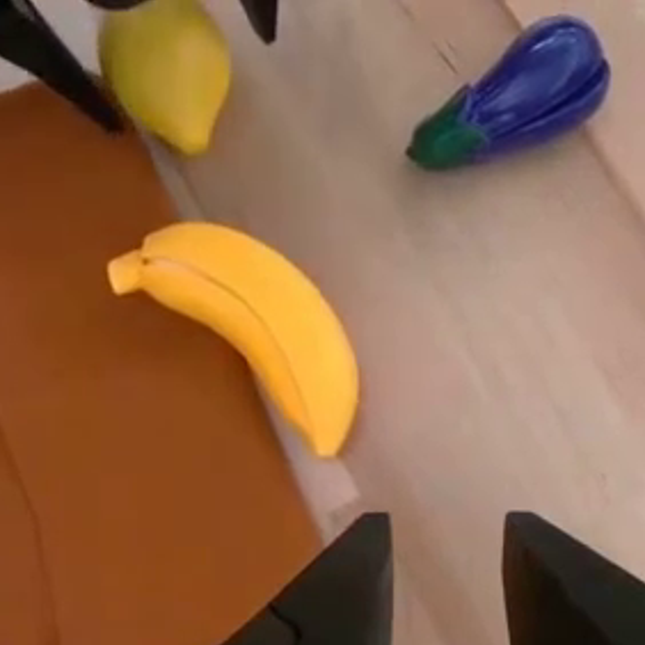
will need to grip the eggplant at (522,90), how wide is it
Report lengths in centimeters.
3.2 centimeters.
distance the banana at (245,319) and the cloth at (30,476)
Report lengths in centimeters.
9.7 centimeters.
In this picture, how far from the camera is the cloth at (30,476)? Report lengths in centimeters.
25.9 centimeters.
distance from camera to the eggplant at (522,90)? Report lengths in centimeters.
24.9 centimeters.
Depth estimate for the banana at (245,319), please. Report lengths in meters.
0.243 meters.
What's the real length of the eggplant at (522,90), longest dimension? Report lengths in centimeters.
6.6 centimeters.
